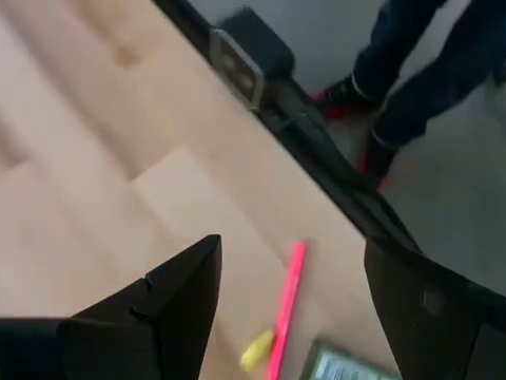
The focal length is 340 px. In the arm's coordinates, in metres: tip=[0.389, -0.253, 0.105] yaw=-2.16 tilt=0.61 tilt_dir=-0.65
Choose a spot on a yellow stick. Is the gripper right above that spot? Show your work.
Yellow stick: at (257, 348)
Going straight down, the gripper lands at: (278, 268)
Offset right in the picture ≈ -0.014 m
Offset up in the picture ≈ -0.048 m
Picture right, in the arm's axes = (cos(yaw), sin(yaw)) = (cos(-2.16), sin(-2.16)) = (-0.556, -0.831)
Picture up, in the arm's axes = (-sin(yaw), cos(yaw)) = (0.831, -0.556)
Move = offset right * picture right + offset up * picture up = -0.014 * (-0.556, -0.831) + (-0.048) * (0.831, -0.556) = (-0.032, 0.038) m
Target = tip + move = (0.389, -0.253) + (-0.032, 0.038) = (0.357, -0.215) m
Distance to move = sqrt((-0.032)^2 + 0.038^2) = 0.050 m
Lined up (within 0.02 m)? 0.050 >= 0.02, so no
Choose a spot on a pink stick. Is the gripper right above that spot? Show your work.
Pink stick: at (288, 304)
Going straight down, the gripper lands at: (278, 268)
Offset right in the picture ≈ 0.006 m
Offset up in the picture ≈ -0.023 m
Picture right, in the arm's axes = (cos(yaw), sin(yaw)) = (cos(-2.16), sin(-2.16)) = (-0.556, -0.831)
Picture up, in the arm's axes = (-sin(yaw), cos(yaw)) = (0.831, -0.556)
Move = offset right * picture right + offset up * picture up = 0.006 * (-0.556, -0.831) + (-0.023) * (0.831, -0.556) = (-0.022, 0.008) m
Target = tip + move = (0.389, -0.253) + (-0.022, 0.008) = (0.367, -0.245) m
Distance to move = sqrt((-0.022)^2 + 0.008^2) = 0.023 m
Lined up (within 0.02 m)? 0.023 >= 0.02, so no
